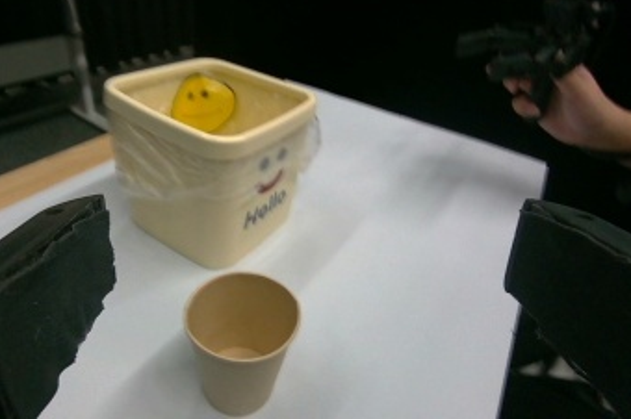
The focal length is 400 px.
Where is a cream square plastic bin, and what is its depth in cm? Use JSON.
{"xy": [208, 182], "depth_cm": 33.2}
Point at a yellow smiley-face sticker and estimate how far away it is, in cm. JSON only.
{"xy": [203, 102], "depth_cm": 46.8}
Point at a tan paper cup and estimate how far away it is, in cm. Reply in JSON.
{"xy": [242, 316], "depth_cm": 30.6}
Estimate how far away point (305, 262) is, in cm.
41.8
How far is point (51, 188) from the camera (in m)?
0.486
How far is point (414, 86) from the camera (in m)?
0.940
